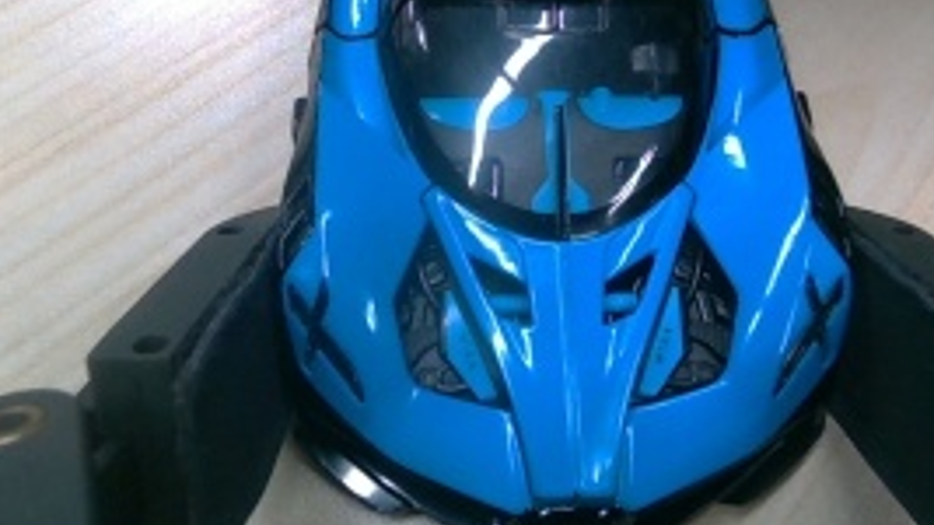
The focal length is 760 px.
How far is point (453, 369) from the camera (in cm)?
7.6
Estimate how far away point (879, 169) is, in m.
0.122
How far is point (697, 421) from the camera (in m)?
0.074
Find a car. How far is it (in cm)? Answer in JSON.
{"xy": [561, 225], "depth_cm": 8.0}
